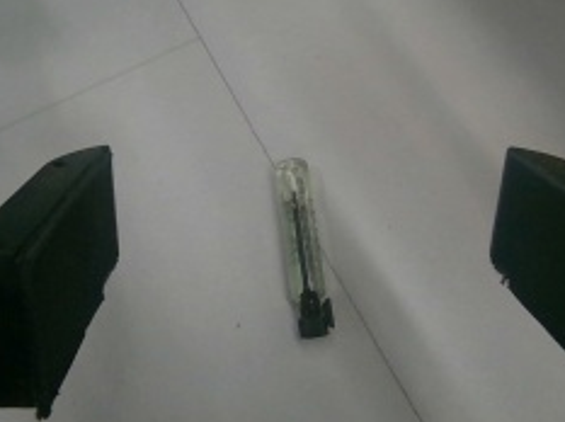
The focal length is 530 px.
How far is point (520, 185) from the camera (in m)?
0.092
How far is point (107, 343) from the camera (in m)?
0.152
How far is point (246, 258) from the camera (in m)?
0.159
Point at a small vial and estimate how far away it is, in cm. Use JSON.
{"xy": [304, 272], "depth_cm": 15.0}
